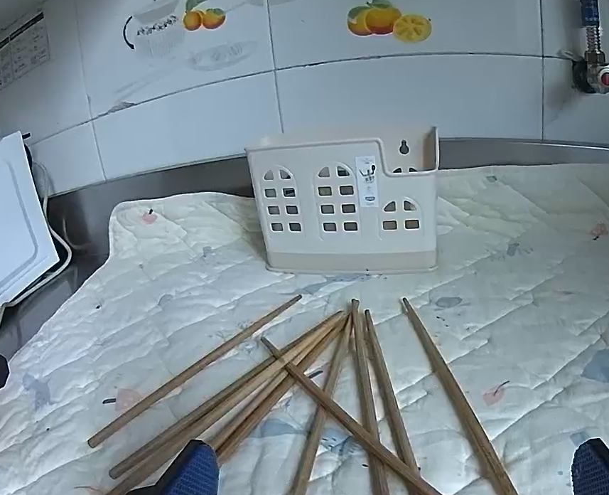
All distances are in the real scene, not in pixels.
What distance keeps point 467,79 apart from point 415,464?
43.9 centimetres

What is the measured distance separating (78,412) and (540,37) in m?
0.622

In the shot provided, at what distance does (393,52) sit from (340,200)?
0.213 m

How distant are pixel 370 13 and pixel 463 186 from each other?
246 mm

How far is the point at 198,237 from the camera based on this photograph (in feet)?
2.031

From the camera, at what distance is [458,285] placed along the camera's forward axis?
1.333 ft

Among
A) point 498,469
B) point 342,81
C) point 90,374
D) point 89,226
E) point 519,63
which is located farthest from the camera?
point 89,226

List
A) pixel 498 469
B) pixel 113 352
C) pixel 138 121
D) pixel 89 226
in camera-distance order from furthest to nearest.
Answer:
pixel 89 226 → pixel 138 121 → pixel 113 352 → pixel 498 469

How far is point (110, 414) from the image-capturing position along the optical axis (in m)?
0.319

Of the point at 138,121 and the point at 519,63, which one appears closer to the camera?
the point at 519,63

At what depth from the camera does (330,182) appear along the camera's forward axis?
1.415 feet

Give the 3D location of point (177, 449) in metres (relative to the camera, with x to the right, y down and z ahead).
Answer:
(-0.094, 0.135, 0.274)

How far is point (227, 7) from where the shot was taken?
1.714 ft

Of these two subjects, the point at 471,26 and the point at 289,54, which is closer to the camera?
the point at 471,26

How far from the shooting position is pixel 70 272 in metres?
0.693

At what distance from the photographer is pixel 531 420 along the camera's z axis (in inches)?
9.20

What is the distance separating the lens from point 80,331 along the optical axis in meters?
0.457

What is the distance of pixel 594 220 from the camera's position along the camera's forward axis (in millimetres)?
457

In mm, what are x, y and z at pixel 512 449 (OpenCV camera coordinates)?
(121, 118, 217)

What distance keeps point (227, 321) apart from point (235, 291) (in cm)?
5.9

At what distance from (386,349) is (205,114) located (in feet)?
1.414

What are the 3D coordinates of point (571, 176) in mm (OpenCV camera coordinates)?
(311, -97, 449)

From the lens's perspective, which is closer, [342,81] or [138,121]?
[342,81]
